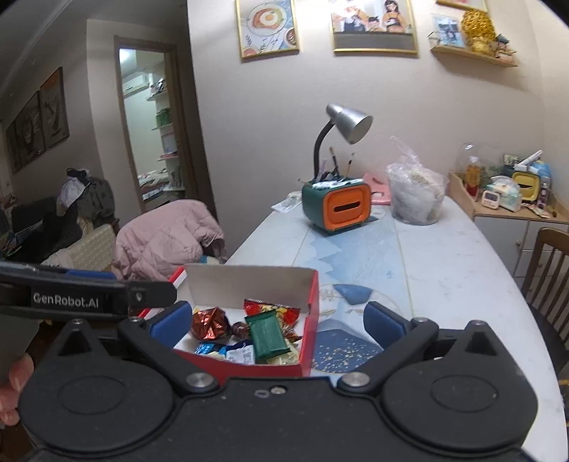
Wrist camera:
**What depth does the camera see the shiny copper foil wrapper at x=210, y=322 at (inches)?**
16.9in

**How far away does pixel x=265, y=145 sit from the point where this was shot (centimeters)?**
124.9cm

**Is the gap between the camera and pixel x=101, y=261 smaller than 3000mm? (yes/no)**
Yes

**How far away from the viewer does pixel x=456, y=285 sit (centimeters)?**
50.7cm

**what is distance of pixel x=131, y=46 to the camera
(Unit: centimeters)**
165.2cm

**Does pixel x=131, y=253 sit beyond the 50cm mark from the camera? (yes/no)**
Yes

